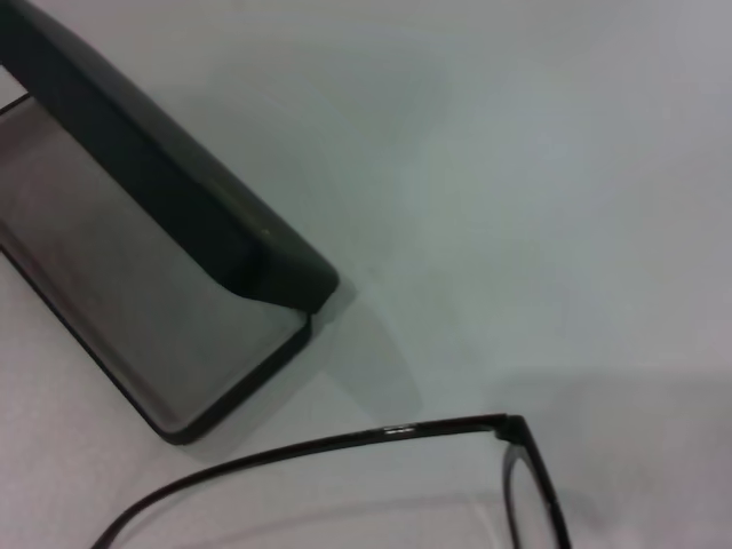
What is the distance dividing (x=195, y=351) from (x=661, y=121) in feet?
0.798

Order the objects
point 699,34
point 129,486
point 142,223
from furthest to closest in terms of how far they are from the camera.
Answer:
point 699,34 → point 142,223 → point 129,486

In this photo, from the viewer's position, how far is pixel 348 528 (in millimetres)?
245

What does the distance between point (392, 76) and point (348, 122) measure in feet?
0.124

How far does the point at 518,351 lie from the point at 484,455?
0.045 metres

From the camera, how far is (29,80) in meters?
0.232

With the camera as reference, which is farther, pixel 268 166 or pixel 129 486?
pixel 268 166

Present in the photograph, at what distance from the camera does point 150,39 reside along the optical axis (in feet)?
1.155

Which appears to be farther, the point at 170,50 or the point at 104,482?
the point at 170,50

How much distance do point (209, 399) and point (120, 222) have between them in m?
0.089

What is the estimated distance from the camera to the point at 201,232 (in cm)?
21.3

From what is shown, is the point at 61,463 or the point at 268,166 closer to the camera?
the point at 61,463

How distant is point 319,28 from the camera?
0.363 metres

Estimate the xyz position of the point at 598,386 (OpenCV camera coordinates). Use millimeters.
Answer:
(88, 43, 274)

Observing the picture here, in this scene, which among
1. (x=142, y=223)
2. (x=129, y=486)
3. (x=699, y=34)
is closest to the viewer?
(x=129, y=486)

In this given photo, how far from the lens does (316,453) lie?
25.6 cm

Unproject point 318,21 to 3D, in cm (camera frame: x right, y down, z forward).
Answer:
(-2.9, -13.4, 36.5)

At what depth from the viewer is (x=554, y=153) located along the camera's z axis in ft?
1.072

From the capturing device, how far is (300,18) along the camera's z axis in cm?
36.5

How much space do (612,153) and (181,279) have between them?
0.672ft

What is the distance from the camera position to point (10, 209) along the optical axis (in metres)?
0.298

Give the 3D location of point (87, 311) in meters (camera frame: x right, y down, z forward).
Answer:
(-0.114, 0.014, 0.277)

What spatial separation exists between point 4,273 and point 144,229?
0.191ft
